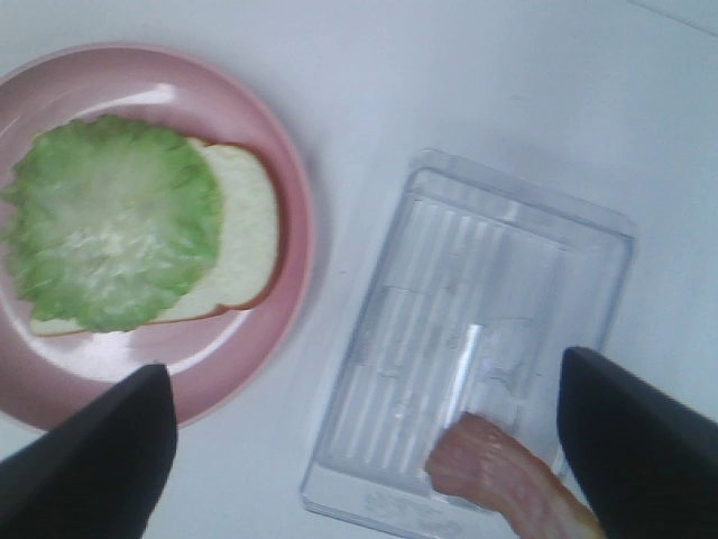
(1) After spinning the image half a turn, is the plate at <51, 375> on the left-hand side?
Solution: No.
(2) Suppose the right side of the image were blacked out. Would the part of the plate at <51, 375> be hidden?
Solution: No.
